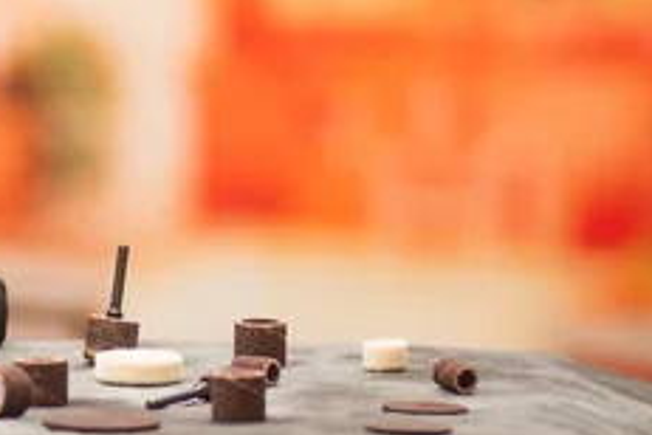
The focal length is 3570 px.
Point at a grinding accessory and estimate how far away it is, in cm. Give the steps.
Location: (100, 422)
Edges: (43, 419), (159, 422)
Size in pixels = sqrt((159 - 43)^2 + (422 - 419)^2) = 116 px
Physical size ≈ 3.0 cm
Depth = focal length * physical size / size in pixels = 3570 * 3.0 / 116 = 92.3 cm
